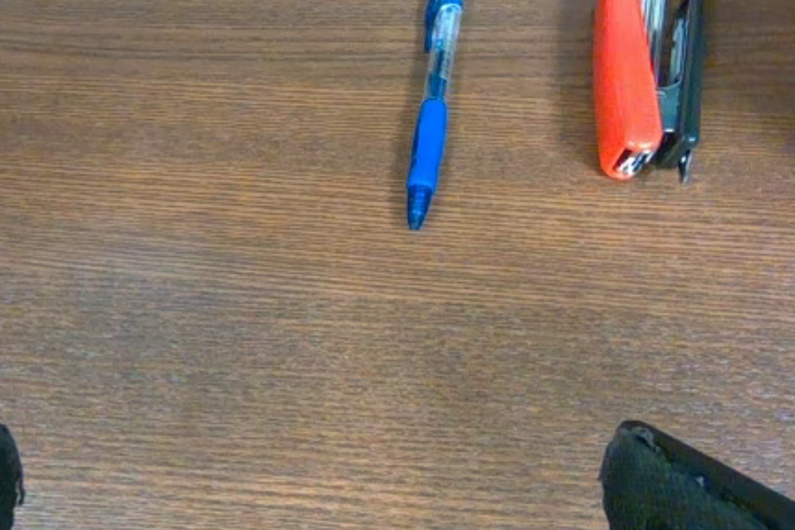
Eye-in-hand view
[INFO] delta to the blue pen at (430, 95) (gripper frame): right 1.8 inches, then up 0.6 inches, then forward 6.9 inches
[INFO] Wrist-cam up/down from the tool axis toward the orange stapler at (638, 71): up
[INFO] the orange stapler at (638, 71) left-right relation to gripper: right
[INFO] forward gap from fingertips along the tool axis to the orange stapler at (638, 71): 6.4 inches
